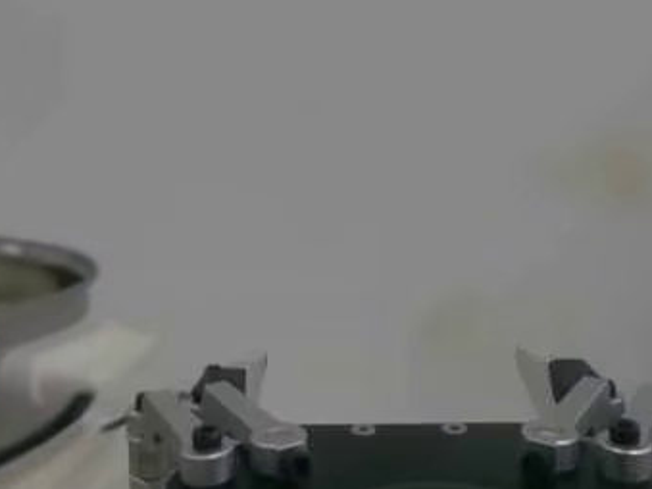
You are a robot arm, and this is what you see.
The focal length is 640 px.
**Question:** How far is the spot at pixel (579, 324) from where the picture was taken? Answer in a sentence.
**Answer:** The camera is 642 millimetres from the spot at pixel (579, 324).

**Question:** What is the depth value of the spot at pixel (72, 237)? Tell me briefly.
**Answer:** About 735 millimetres from the camera.

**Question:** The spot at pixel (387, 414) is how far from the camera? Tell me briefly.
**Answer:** Roughly 686 millimetres from the viewpoint.

